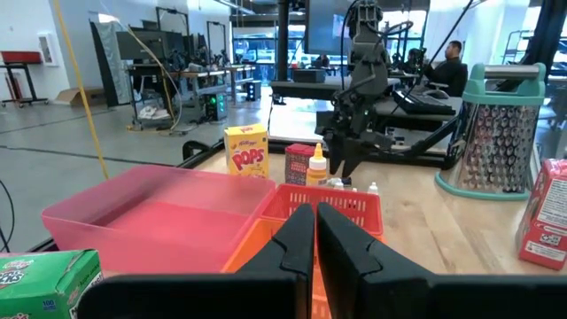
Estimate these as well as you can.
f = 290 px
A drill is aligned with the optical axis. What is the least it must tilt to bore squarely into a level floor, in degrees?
71

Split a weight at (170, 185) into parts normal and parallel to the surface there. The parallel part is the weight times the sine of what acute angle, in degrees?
86

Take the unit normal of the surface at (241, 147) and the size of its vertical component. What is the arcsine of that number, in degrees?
0

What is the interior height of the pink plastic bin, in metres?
0.061

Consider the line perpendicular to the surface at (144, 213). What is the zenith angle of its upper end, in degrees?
1

